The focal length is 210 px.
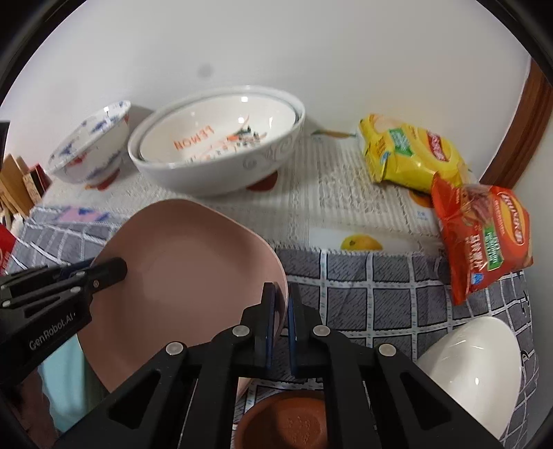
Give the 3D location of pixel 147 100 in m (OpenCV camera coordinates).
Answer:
(-0.228, -0.230, 0.254)

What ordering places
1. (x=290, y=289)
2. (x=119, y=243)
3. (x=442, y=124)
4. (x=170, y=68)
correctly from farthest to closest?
(x=442, y=124)
(x=170, y=68)
(x=119, y=243)
(x=290, y=289)

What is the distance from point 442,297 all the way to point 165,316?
0.23 m

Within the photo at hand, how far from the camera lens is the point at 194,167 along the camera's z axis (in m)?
0.14

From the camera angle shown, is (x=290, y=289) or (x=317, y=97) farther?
(x=317, y=97)

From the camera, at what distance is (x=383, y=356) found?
60 mm

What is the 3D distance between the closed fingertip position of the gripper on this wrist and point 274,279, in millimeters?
13

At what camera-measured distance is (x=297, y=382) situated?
4.70 inches

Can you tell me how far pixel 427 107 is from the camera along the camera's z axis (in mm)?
234

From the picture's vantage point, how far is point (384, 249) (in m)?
0.17

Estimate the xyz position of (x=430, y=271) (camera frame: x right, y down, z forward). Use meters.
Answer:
(0.134, 0.032, 0.156)

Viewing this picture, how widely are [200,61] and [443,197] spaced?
352 millimetres

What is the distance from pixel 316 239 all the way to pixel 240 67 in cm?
26.0

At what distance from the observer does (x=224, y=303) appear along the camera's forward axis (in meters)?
0.14

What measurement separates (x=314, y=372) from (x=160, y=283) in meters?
0.13

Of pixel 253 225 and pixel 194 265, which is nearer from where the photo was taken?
pixel 194 265

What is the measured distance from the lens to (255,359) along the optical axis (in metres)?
0.07

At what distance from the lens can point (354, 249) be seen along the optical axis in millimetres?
169

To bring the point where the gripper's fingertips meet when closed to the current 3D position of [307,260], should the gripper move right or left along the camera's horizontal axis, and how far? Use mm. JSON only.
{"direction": "right", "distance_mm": 19}

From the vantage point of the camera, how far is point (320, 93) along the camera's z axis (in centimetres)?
25.5

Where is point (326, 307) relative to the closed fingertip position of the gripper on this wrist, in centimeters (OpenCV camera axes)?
(3.2, 1.6, 1.7)

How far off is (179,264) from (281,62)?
0.28 meters

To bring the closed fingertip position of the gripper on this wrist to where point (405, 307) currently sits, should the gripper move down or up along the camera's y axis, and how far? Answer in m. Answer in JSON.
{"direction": "down", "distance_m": 0.022}

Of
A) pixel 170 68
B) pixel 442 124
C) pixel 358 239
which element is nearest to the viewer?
pixel 358 239

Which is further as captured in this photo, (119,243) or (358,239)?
(358,239)

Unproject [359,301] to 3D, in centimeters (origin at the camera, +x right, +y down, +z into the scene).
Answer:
(6.0, 5.0, 15.0)

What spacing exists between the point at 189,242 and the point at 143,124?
0.590 feet
